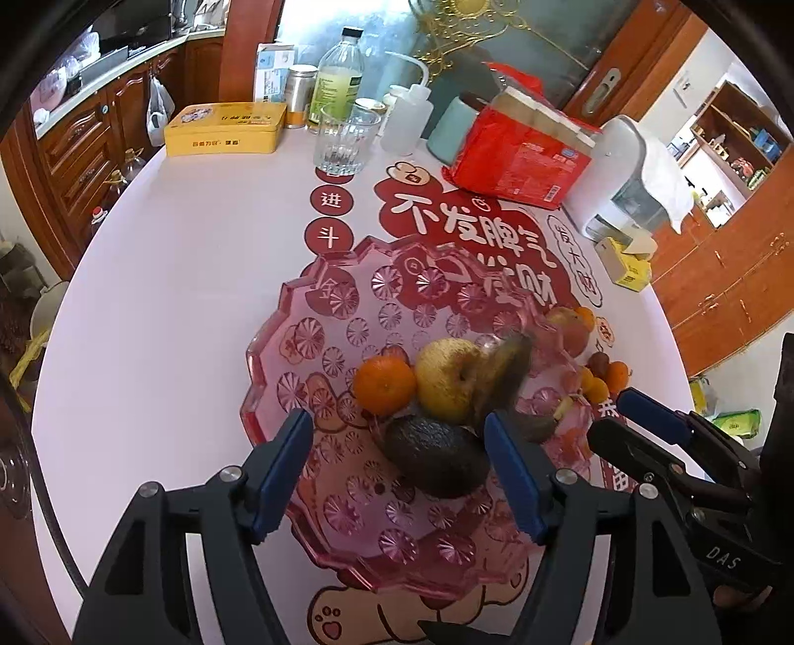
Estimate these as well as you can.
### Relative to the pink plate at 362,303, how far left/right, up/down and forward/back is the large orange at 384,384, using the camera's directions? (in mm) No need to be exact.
right: 19 mm, down: 61 mm, back: 30 mm

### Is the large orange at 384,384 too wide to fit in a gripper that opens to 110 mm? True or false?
false

